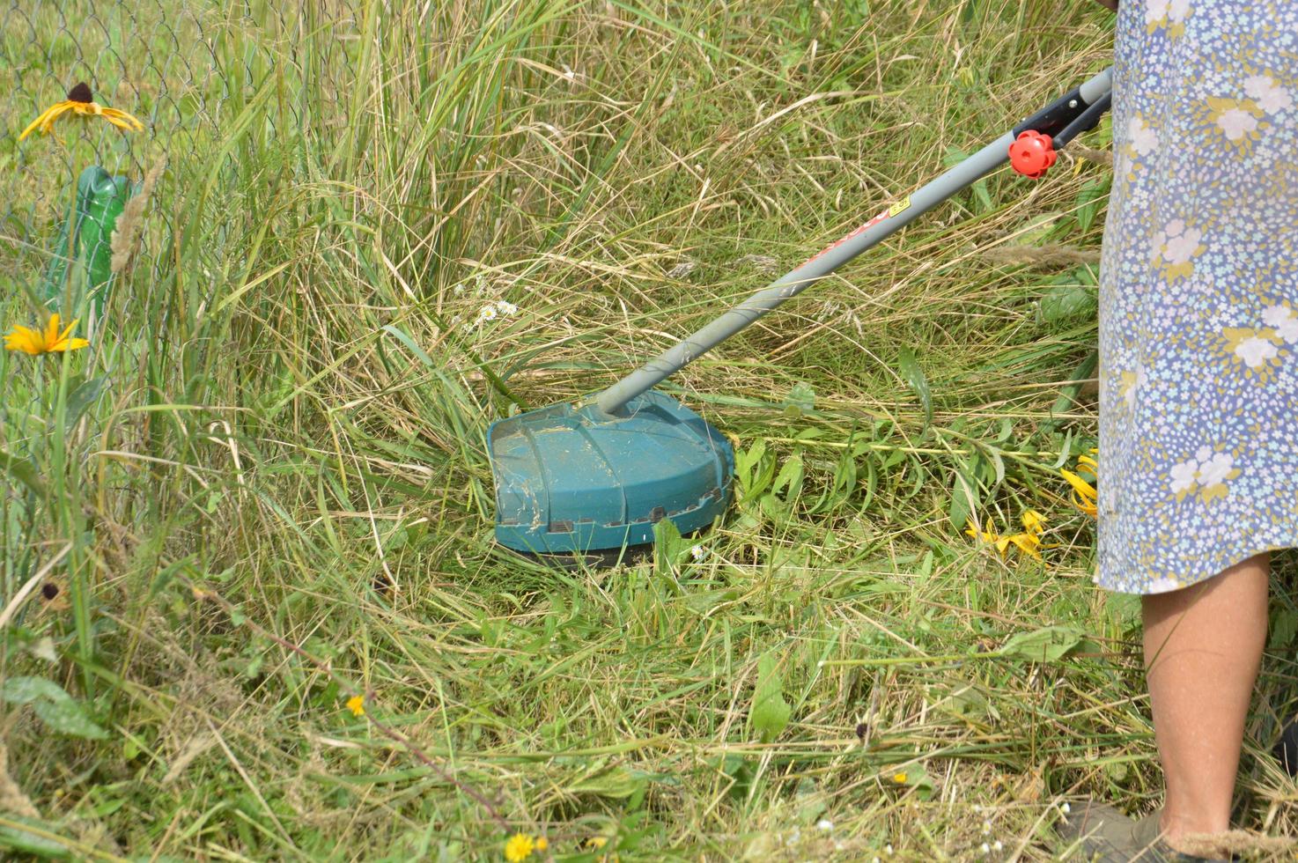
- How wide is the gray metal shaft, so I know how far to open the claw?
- About 0.02 metres across.
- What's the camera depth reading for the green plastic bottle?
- Approximately 2.08 metres.
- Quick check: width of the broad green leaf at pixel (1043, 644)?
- It measures about 0.03 metres.
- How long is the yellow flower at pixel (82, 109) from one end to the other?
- Approximately 0.12 metres.
